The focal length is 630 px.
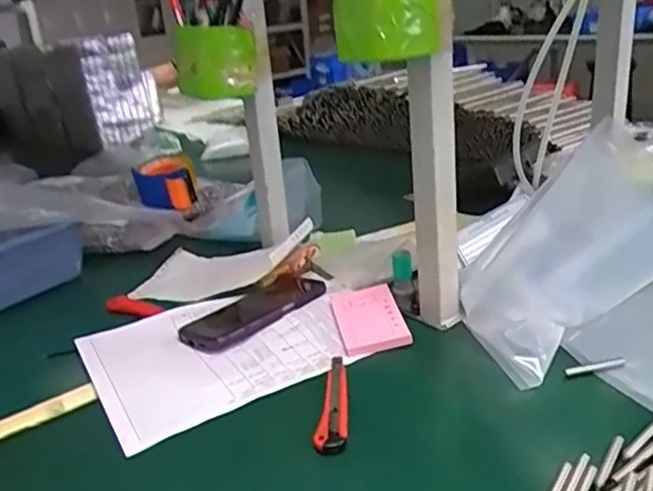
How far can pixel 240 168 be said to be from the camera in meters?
1.620

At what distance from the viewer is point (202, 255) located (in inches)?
37.04

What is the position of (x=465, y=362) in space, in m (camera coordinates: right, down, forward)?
(0.136, 0.114, 0.617)

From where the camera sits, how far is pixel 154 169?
1.157 m

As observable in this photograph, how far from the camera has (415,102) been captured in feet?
1.931

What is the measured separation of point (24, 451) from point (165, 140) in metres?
1.300

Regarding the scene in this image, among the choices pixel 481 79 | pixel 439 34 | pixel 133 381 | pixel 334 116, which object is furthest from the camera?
pixel 334 116

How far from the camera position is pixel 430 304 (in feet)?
2.234

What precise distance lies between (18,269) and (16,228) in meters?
0.077

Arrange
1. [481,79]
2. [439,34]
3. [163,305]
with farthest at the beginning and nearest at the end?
[481,79], [163,305], [439,34]

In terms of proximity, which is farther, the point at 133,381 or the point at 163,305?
the point at 163,305

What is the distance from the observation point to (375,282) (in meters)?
0.743

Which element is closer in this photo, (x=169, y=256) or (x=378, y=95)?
(x=169, y=256)

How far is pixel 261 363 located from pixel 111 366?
0.163 metres

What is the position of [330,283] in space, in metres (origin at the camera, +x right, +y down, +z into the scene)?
(0.005, 0.046, 0.778)

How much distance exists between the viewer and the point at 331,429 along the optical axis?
20.21 inches

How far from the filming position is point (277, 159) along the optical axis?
876 millimetres

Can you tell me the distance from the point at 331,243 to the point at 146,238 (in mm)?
341

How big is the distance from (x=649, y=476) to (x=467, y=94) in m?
1.077

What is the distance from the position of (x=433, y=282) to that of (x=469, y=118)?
2.575 ft

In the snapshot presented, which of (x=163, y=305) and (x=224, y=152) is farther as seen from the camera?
(x=224, y=152)

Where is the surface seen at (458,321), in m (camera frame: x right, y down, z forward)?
(0.143, 0.082, 0.684)

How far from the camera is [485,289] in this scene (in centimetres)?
62.8
